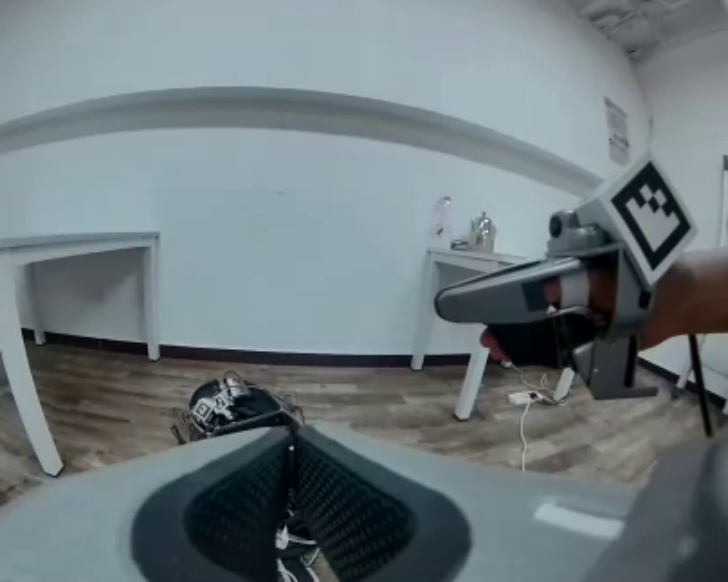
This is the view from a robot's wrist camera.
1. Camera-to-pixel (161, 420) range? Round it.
83 cm
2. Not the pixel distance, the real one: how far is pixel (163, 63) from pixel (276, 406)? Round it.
173 cm
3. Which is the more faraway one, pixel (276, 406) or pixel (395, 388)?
pixel (395, 388)
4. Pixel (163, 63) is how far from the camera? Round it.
88 cm
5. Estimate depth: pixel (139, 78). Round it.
86 cm
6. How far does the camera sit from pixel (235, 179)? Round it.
126 cm
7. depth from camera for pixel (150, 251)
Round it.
113 cm
